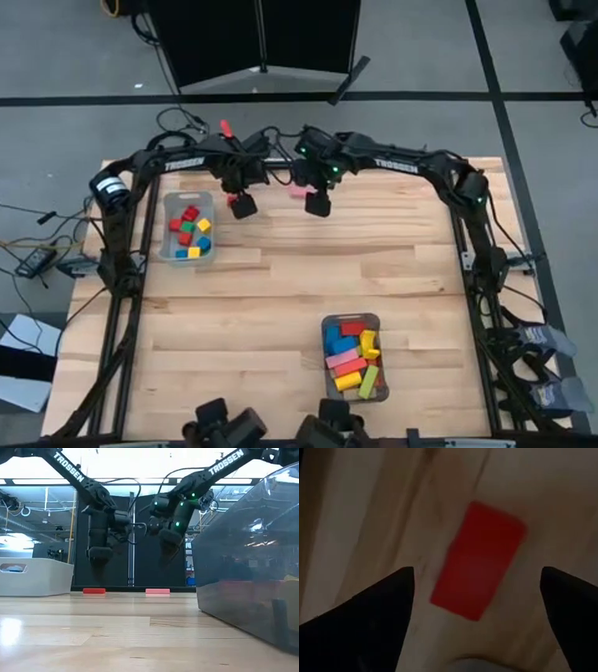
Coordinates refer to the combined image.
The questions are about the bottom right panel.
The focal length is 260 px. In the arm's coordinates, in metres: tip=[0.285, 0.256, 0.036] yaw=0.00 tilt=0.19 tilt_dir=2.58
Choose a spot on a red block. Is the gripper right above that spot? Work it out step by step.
Red block: at (479, 559)
Going straight down, the gripper lands at: (484, 562)
Gap right in the image ≈ -0.002 m
Gap up in the image ≈ 0.002 m
Image right, in the arm's axes = (cos(yaw), sin(yaw)) = (cos(0.00), sin(0.00)) = (1.000, 0.000)
Image up, in the arm's axes = (-sin(yaw), cos(yaw)) = (0.000, 1.000)
Move = gap right × image right + gap up × image up = -0.002 × (1.000, 0.000) + 0.002 × (0.000, 1.000) = (-0.002, 0.002) m
Goal = tip + move = (0.285, 0.256) + (-0.002, 0.002) = (0.283, 0.258) m
Distance to move = √((-0.002)² + 0.002²) = 0.003 m
Lined up (within 0.02 m)? 0.003 < 0.02, so yes
